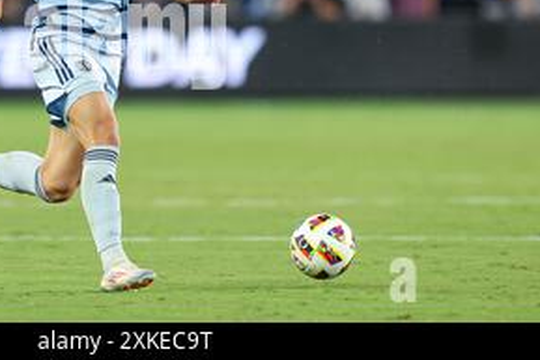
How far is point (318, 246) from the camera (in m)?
9.156
